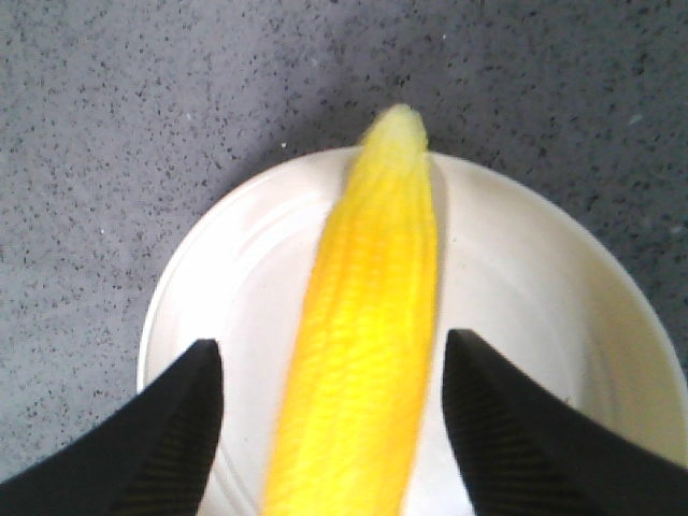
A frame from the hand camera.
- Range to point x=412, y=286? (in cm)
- 15.3 centimeters
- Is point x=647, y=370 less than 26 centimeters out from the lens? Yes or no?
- yes
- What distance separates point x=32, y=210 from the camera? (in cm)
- 25.5 centimeters
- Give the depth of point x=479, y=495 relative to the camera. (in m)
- 0.095 meters
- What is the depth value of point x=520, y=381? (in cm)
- 9.3 centimeters
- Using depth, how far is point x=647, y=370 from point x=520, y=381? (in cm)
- 8.3 centimeters
